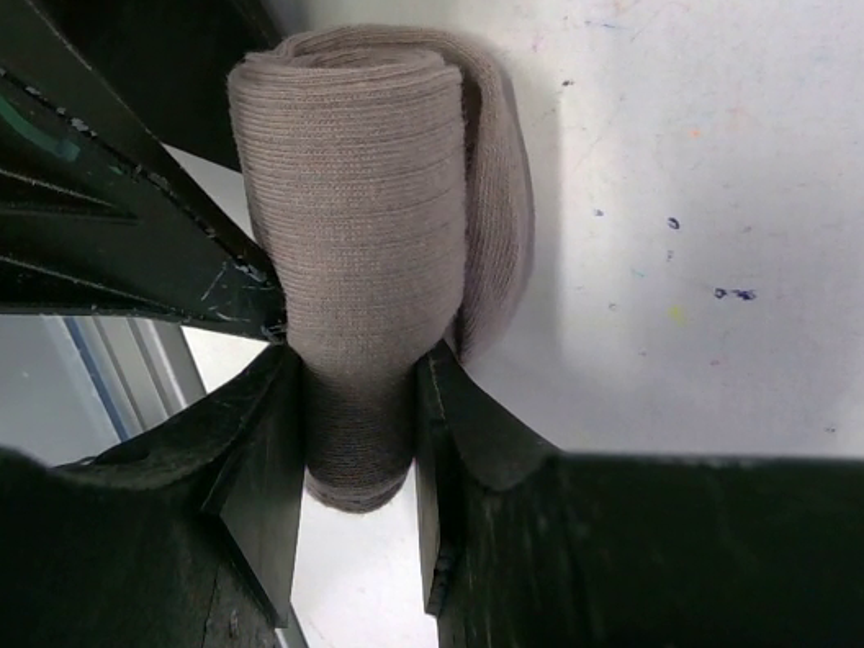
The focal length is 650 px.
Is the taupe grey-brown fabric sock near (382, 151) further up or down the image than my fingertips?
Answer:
up
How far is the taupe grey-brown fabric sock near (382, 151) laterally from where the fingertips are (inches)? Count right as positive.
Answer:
0.2
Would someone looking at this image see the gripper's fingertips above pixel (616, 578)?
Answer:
yes
